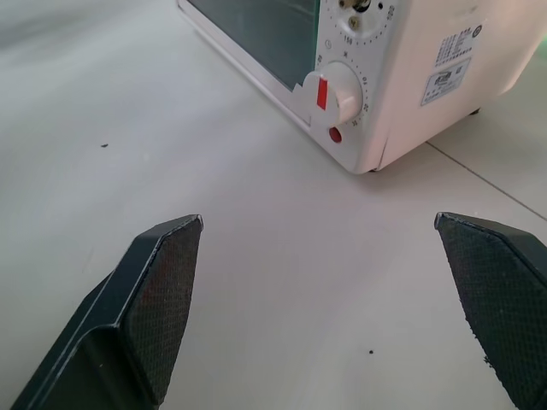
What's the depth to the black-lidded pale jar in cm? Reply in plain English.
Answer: I can't spot any black-lidded pale jar.
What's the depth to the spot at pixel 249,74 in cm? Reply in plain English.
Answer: I'd say 33.0 centimetres.
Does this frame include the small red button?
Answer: yes
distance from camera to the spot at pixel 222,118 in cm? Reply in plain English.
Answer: It's 32.8 centimetres away.
